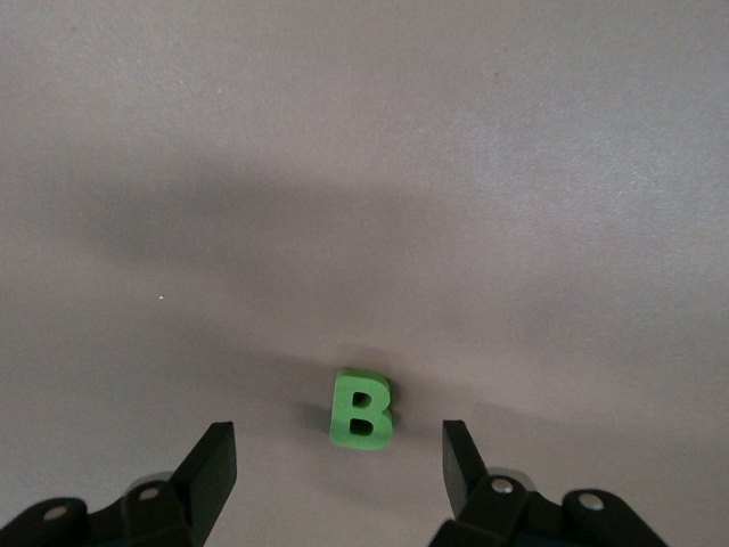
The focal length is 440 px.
Q: So how far away from us is the surface at column 678, row 457 in this picture? [mm] No need to be exact. Return JSON.
A: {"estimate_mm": 175}
Q: So how far away from us is the surface at column 114, row 106 in this picture? [mm] No need to be exact. Return JSON.
A: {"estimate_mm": 165}
Q: So how far away from us is the surface at column 125, row 403 in this picture? [mm] No need to be exact. Return JSON.
A: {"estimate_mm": 189}
Q: So how far away from us is the surface at column 538, row 231 in this picture? [mm] No need to be exact. Return JSON.
A: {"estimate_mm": 162}
